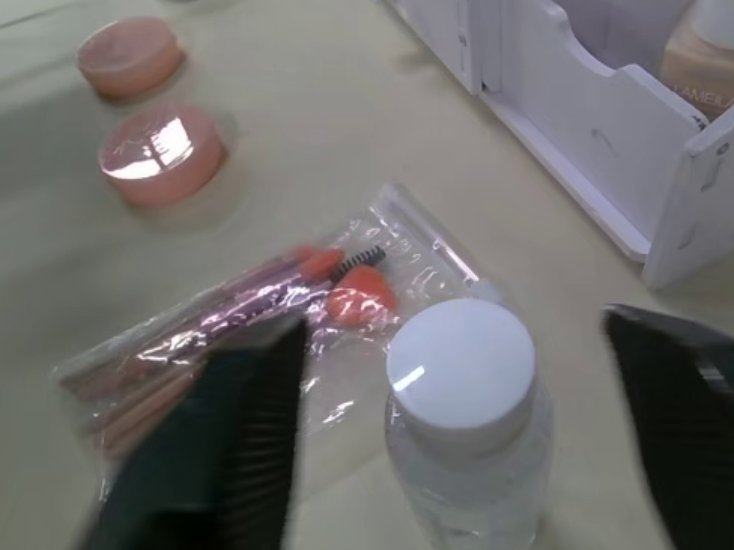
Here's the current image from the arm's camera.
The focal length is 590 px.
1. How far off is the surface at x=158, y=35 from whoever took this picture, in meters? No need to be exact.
0.33 m
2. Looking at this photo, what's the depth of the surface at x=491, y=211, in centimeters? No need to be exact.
24 cm
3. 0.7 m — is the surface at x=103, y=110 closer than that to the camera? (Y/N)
Y
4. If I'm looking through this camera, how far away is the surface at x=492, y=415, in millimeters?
85 mm
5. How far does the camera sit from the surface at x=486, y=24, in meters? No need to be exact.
0.23 m
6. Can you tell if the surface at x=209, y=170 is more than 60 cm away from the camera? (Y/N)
N
